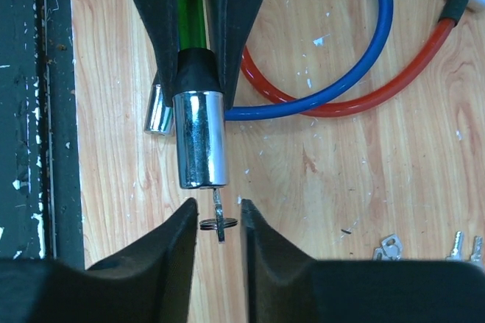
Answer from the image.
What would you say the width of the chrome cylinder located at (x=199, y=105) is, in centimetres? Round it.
2 cm
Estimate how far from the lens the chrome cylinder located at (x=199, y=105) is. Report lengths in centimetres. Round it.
13 cm
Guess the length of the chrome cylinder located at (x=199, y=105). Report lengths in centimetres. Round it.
4 cm
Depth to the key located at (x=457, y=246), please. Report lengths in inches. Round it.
11 in
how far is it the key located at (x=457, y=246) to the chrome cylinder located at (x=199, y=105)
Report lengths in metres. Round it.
0.29 m
